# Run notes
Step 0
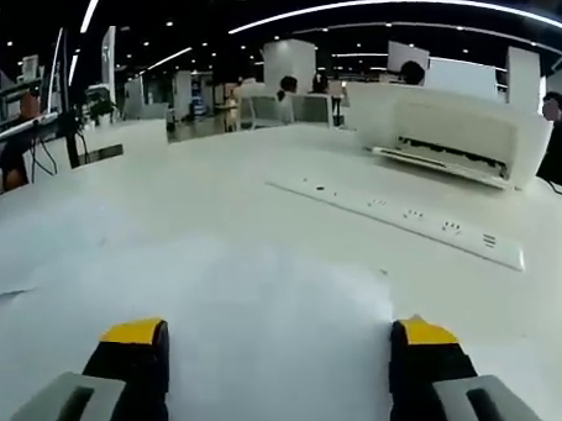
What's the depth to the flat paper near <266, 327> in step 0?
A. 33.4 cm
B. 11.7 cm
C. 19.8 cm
B
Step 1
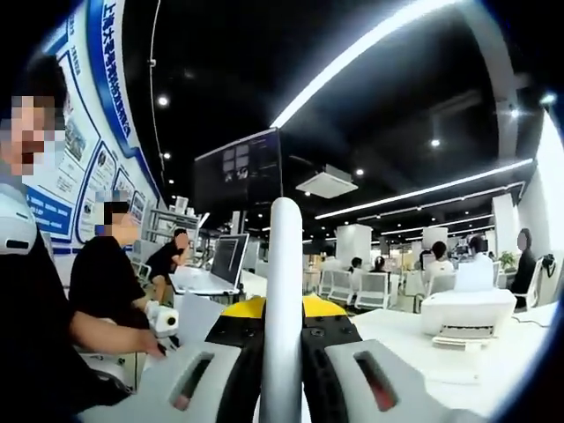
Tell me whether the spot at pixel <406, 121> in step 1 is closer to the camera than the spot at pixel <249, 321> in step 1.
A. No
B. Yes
A
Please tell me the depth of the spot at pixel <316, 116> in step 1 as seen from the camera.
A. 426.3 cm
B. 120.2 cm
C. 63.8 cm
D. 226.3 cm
D
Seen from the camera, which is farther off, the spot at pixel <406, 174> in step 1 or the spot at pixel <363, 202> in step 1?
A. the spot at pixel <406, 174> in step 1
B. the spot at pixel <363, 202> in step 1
B
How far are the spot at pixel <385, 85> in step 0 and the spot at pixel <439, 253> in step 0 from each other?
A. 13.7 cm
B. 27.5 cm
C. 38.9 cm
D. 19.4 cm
C
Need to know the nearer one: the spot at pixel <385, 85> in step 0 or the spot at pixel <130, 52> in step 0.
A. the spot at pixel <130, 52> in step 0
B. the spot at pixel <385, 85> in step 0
B
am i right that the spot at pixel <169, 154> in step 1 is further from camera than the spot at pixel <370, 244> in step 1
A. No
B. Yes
A
